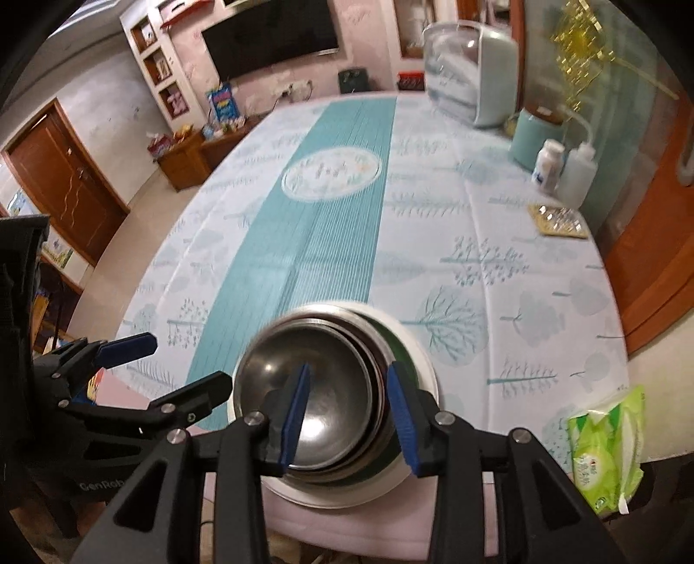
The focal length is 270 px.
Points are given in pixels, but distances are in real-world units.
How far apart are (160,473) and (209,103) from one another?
112.47 inches

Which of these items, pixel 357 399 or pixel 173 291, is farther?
pixel 173 291

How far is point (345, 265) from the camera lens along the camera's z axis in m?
0.36

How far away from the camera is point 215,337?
339mm

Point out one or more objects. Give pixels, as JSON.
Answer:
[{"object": "green wet-wipe packet", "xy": [607, 451]}, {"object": "top bowl", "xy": [312, 391]}]

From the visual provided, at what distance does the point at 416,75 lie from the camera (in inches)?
48.36

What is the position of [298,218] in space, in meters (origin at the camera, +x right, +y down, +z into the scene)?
(-0.085, -0.137, 0.431)

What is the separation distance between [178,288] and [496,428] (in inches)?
20.37

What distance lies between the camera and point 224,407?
28.5cm

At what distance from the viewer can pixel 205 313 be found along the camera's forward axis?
0.36m

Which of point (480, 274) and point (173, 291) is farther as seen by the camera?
point (173, 291)

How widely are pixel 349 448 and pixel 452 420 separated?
0.373 feet

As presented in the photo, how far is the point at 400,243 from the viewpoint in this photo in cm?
36.4

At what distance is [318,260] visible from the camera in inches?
14.71

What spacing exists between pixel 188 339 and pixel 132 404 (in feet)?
0.54

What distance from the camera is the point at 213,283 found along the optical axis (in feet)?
1.29

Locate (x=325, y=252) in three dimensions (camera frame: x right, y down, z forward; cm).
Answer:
(-3.3, -6.8, 38.1)

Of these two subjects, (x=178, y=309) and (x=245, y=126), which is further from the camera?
(x=245, y=126)
